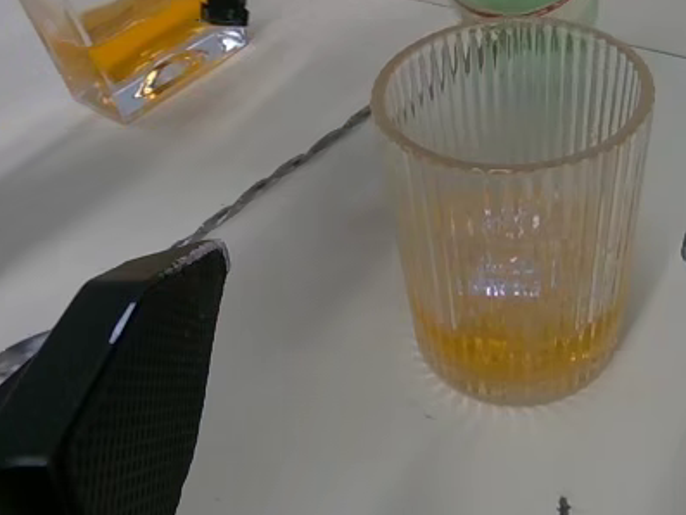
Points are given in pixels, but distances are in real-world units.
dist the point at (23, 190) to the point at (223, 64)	4.9 in
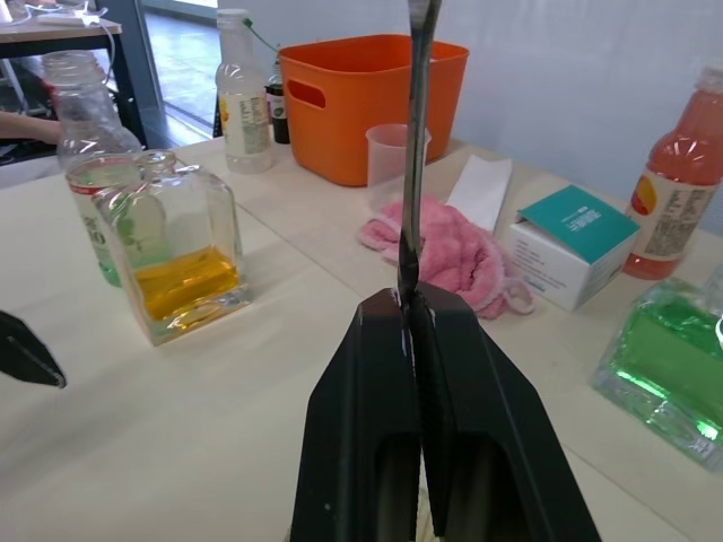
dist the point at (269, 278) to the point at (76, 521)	9.2 in
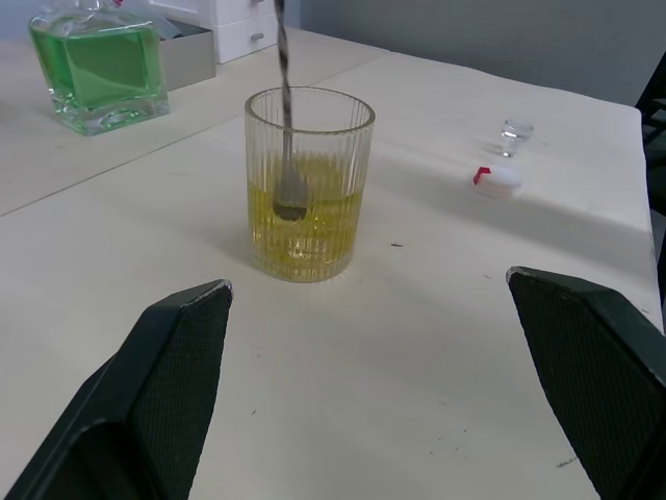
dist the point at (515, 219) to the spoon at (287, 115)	8.0 in
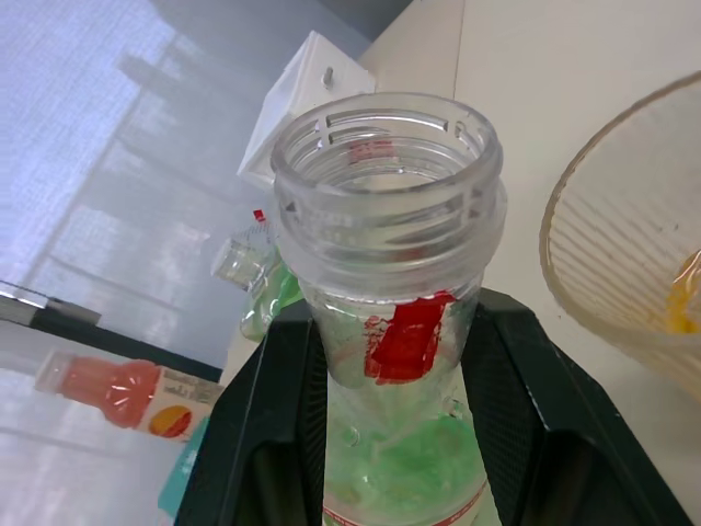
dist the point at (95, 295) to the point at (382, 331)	26.7 in
